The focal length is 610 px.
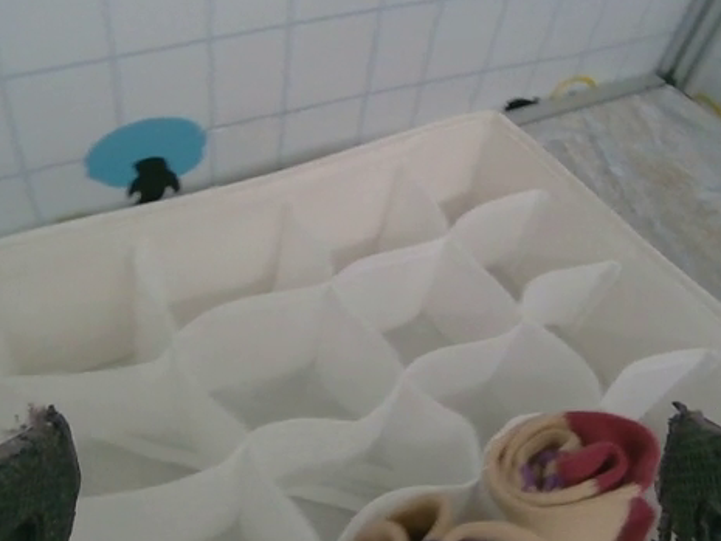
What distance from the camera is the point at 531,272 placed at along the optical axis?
1.297 feet

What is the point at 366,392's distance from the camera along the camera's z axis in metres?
0.32

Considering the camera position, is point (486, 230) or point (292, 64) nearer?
point (486, 230)

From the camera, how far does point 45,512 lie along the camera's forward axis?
88 mm

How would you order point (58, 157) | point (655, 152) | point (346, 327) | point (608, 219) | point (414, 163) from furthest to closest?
1. point (655, 152)
2. point (58, 157)
3. point (414, 163)
4. point (608, 219)
5. point (346, 327)

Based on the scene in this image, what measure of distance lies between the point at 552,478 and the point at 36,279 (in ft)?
0.82

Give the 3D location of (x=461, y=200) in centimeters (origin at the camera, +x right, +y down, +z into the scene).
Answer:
(7.2, -5.0, 43.2)

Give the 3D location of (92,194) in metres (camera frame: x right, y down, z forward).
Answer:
(-0.199, -0.057, 0.448)

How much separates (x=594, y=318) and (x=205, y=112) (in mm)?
308

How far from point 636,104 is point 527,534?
558 mm

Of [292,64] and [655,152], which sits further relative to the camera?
[655,152]

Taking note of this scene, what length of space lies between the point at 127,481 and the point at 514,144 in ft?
0.97

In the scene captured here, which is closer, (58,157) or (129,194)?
(58,157)

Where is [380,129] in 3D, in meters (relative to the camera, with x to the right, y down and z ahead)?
(0.019, -0.131, 0.560)

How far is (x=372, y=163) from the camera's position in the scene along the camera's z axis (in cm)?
36.6

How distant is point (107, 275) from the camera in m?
0.31

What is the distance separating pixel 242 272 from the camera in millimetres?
349

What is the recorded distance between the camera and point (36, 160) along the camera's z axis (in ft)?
1.33

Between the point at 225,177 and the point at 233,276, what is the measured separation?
18.0 centimetres

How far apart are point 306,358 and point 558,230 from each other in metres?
0.17

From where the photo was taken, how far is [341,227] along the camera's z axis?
378mm

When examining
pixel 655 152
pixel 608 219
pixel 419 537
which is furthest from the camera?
pixel 655 152

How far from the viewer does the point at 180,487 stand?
24.0cm
